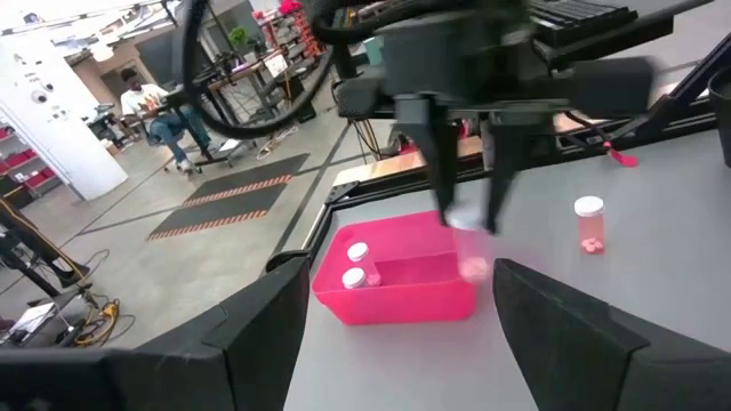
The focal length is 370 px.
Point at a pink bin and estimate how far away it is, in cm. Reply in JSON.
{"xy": [423, 295], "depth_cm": 38.6}
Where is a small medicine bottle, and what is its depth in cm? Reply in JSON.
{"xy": [589, 204], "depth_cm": 37.7}
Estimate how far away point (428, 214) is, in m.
0.467
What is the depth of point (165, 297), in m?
2.377
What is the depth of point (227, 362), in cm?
5.9
